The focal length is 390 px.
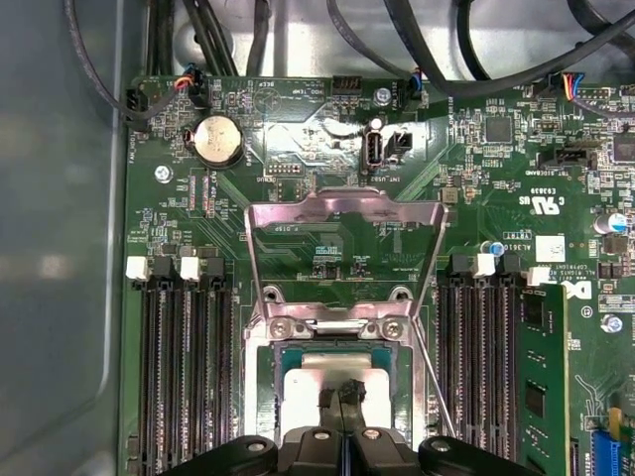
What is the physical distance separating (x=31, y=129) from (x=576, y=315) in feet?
0.717

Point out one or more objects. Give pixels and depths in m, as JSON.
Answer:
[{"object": "green module", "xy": [540, 368], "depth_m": 0.150}, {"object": "thin retention lever", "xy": [431, 368], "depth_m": 0.167}, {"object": "cpu", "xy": [308, 378], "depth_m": 0.160}]

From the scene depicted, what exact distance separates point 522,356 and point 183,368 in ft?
0.465

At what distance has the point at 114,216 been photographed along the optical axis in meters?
0.164

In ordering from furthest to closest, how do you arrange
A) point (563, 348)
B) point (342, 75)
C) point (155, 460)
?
1. point (342, 75)
2. point (155, 460)
3. point (563, 348)

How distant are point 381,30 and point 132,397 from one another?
0.203m

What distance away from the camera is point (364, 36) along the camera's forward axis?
190 mm

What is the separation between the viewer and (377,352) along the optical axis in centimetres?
16.3

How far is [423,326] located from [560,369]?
52 millimetres

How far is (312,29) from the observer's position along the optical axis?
0.190 meters

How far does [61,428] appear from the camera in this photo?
0.131 m

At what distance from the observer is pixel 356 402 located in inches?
5.68

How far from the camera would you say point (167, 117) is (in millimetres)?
172

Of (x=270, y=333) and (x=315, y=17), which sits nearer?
(x=270, y=333)

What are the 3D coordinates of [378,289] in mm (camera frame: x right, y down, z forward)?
(27, 20, 171)

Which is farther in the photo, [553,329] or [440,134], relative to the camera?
[440,134]

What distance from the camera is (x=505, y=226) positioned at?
17.3cm

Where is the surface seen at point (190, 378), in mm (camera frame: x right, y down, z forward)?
(-52, 57, 164)
